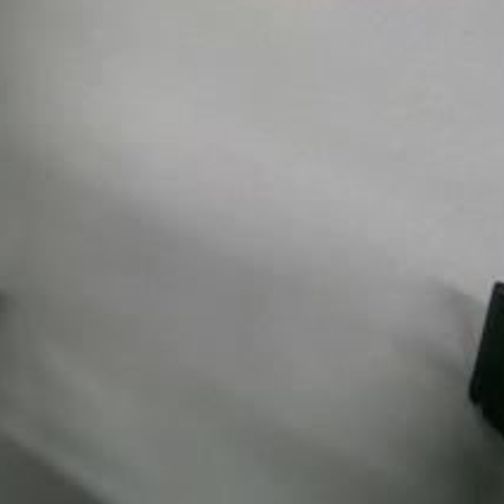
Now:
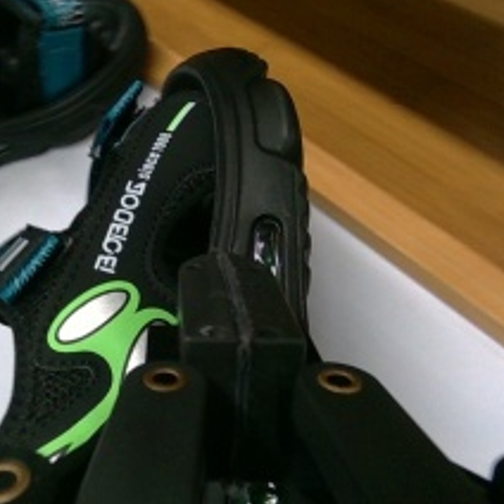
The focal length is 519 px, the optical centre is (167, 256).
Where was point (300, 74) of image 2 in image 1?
out of view
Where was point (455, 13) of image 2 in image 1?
out of view
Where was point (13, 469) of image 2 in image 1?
on the gripper
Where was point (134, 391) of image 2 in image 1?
on the gripper
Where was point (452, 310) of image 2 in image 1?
out of view
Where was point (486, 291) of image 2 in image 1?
out of view
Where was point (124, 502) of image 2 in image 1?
on the gripper
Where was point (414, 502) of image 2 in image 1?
on the gripper
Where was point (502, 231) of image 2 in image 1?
out of view
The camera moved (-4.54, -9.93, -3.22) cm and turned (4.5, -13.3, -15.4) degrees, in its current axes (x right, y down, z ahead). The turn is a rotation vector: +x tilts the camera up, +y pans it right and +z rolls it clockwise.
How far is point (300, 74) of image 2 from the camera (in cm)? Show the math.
Same point in image 1: out of view, so can't triangulate
Estimated depth ≈ 26.3 cm
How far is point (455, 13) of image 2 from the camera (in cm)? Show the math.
Same point in image 1: out of view, so can't triangulate
Estimated depth ≈ 28.3 cm
